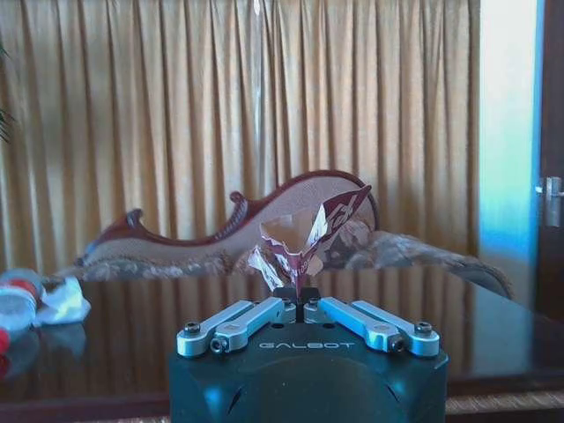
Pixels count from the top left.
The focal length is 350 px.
I need the actual distance from pixel (156,93) to pixel (45,46), not the on-screen one. A rough figure will do.
0.8 m
Where along the depth axis is pixel (248,42), counting from the camera? A rough figure will do.
Around 2.4 m.
What's the extra depth of pixel (282,122) beyond pixel (551,216)? A rough figure will do.
0.8 m farther.
What's the distance between pixel (551,216) and pixel (248,42)? A rough figure will do.
They're about 2.1 m apart.
I want to know how far pixel (45,46) is from the camera. A rough figure will do.
2.3 m, roughly.
Is distance camera to pixel (27,37) smaller than 3.5 m? Answer yes or no.
Yes.
Looking at this photo, what's the depth of pixel (156,93)? A rough figure will do.
Roughly 2.4 m.
How much distance separates the camera from pixel (405,31)? A rough figure will do.
That's 2.5 m.
